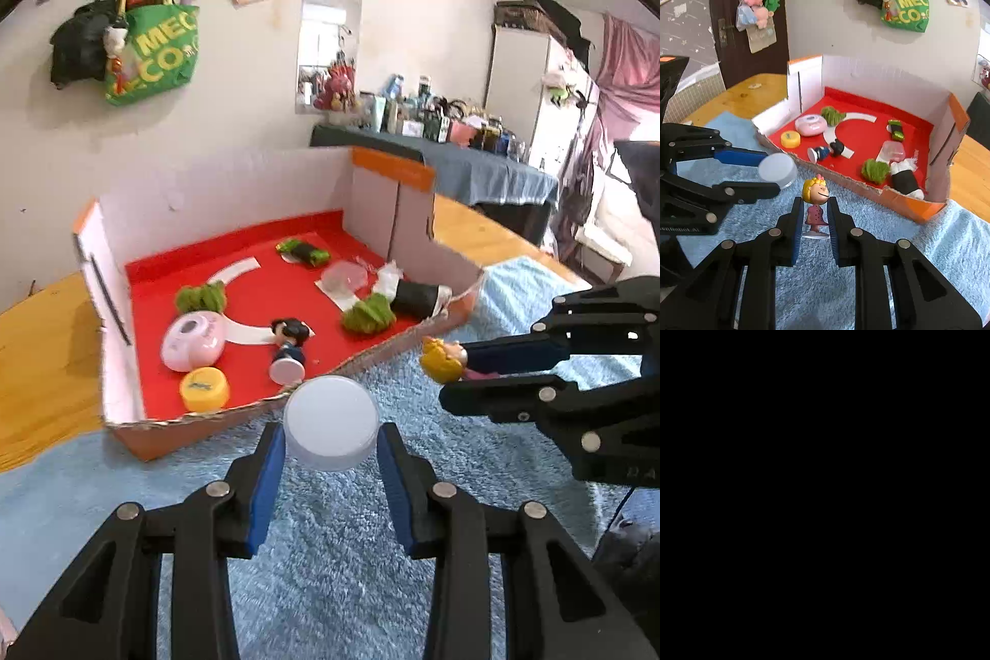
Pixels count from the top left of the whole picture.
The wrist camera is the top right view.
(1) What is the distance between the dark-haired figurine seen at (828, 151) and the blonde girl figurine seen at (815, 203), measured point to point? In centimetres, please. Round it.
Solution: Roughly 13 cm in a straight line.
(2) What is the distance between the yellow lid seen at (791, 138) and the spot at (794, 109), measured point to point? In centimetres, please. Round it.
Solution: Roughly 9 cm in a straight line.
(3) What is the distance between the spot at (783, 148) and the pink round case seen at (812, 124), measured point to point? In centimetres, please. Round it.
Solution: Roughly 6 cm in a straight line.
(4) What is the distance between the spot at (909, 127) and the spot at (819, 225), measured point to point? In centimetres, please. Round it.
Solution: Roughly 29 cm in a straight line.
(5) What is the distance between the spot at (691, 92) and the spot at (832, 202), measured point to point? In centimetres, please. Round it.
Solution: Roughly 129 cm in a straight line.
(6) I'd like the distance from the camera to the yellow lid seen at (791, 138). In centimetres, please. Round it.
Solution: It's 25 cm away.
